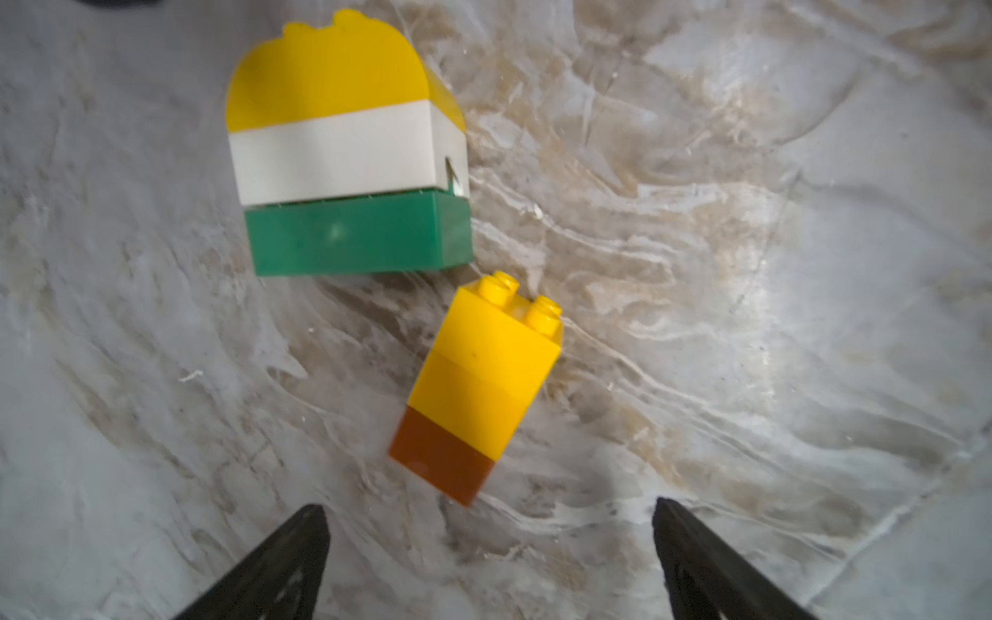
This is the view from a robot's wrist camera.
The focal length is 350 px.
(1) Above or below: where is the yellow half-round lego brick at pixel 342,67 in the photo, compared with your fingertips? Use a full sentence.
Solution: In the photo, the yellow half-round lego brick at pixel 342,67 is above the fingertips.
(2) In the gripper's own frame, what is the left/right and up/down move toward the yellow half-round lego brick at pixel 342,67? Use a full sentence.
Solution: The sideways and vertical offset from the gripper's axis to the yellow half-round lego brick at pixel 342,67 is 4.1 cm to the left and 10.3 cm up.
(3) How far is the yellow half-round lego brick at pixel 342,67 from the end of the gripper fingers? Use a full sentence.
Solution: Measured from the fingertips, the yellow half-round lego brick at pixel 342,67 is 12.3 cm away.
